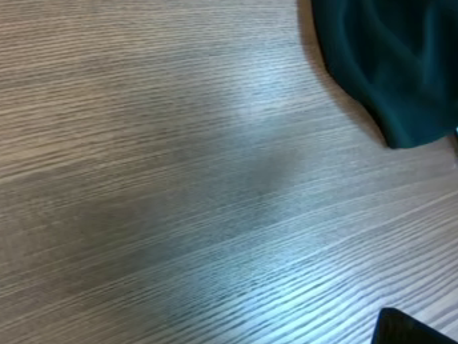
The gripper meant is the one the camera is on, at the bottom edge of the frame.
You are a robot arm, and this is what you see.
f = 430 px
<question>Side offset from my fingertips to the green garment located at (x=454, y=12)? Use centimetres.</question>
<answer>right 21.2</answer>
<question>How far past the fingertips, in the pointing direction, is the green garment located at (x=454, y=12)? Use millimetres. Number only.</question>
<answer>265</answer>
